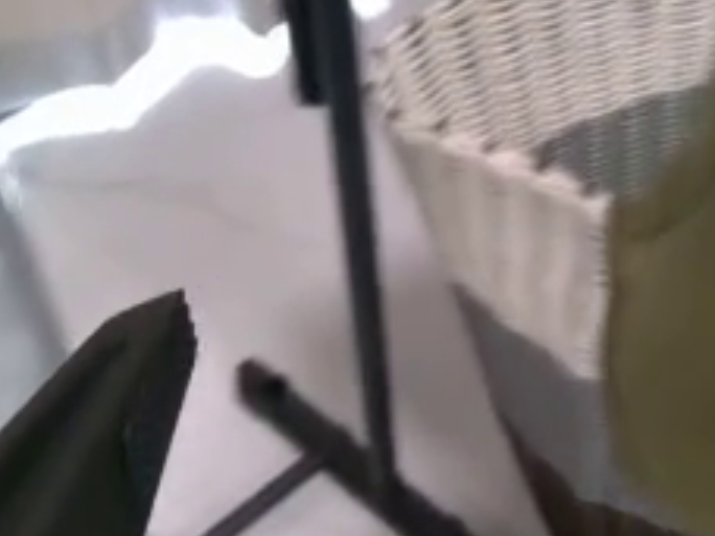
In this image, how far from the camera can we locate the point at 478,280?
0.632 metres

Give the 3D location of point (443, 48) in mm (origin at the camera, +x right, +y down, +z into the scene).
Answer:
(55, -138, 660)

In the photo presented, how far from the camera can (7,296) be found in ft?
1.029

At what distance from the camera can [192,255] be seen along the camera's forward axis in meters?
1.115

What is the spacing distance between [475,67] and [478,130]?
48 millimetres

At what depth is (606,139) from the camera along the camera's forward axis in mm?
771

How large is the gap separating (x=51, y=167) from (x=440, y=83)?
669 mm

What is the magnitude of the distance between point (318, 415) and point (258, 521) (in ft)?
0.359

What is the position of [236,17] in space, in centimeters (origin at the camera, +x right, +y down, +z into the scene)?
(-15.0, -31.6, 136.3)

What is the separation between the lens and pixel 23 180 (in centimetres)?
120.0

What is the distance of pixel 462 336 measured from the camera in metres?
0.997

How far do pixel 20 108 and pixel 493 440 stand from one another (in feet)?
2.222

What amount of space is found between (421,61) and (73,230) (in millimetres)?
605

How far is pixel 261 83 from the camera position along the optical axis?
1.326m

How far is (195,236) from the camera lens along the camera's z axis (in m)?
1.135

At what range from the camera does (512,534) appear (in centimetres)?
84.8

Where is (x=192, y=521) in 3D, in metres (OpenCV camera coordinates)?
(-0.139, 0.217, 0.881)
